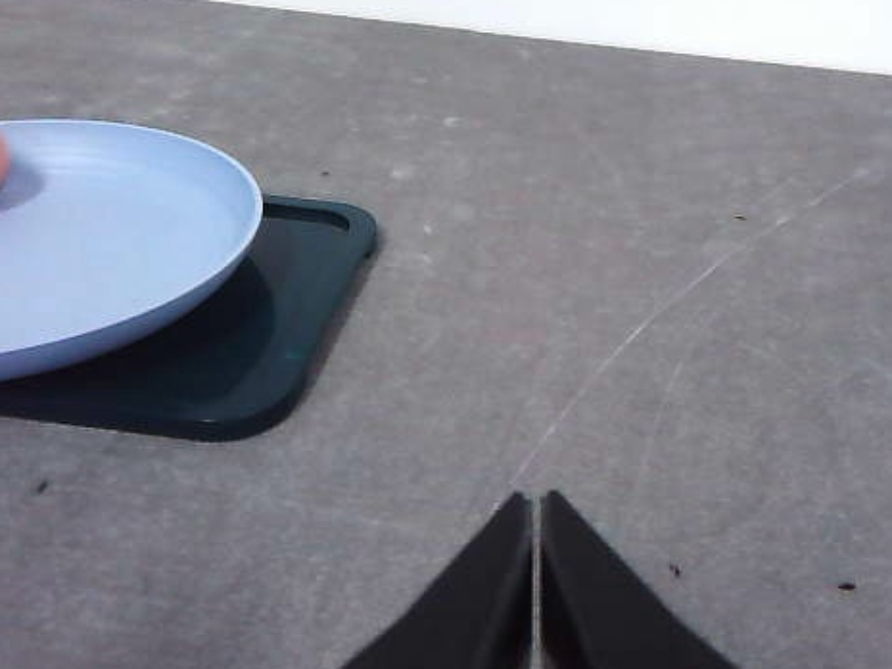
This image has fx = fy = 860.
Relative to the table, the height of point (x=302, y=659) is 0.0 cm.
